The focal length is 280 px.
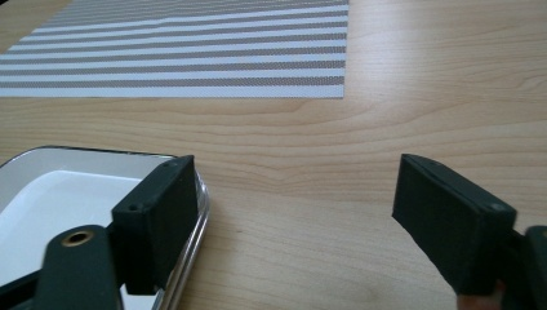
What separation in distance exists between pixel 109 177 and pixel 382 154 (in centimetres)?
18.5

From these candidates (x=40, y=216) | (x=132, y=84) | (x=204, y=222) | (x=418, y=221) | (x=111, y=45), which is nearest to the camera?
(x=418, y=221)

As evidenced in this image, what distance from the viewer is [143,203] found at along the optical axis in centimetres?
6.7

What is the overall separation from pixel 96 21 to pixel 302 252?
0.431 m

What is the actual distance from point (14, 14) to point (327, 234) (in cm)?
61.8

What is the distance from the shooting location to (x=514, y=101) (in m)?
0.184

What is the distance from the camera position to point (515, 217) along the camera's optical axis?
0.199 feet

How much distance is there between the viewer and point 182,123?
0.741 ft

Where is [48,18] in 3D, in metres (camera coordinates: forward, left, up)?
(0.430, 0.347, 0.210)

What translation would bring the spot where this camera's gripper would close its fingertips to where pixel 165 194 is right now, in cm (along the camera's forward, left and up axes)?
(-4.0, 3.7, -0.4)

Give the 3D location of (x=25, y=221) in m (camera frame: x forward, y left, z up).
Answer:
(0.181, 0.161, -0.043)

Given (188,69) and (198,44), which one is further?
(198,44)

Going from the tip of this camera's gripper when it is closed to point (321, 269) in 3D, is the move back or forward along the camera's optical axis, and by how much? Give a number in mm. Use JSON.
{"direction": "forward", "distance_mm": 28}

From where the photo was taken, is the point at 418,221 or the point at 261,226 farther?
the point at 261,226

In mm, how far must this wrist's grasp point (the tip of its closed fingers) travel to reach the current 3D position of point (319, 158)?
73

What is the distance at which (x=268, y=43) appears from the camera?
0.279 metres

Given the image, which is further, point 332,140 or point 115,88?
point 115,88

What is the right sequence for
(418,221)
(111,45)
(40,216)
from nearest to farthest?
(418,221) < (40,216) < (111,45)

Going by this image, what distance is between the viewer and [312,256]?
14.5 centimetres

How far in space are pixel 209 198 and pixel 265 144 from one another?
53 millimetres

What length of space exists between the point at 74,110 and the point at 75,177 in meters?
0.101

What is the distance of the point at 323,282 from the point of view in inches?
5.36

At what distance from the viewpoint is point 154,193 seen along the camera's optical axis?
7.1 centimetres

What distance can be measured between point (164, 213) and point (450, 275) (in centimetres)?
7.5

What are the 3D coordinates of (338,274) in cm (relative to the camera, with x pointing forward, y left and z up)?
(13.7, -3.2, -5.9)

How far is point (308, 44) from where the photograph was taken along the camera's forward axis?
266 millimetres

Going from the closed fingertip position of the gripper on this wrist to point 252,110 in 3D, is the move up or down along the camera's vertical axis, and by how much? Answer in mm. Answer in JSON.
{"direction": "up", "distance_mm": 41}
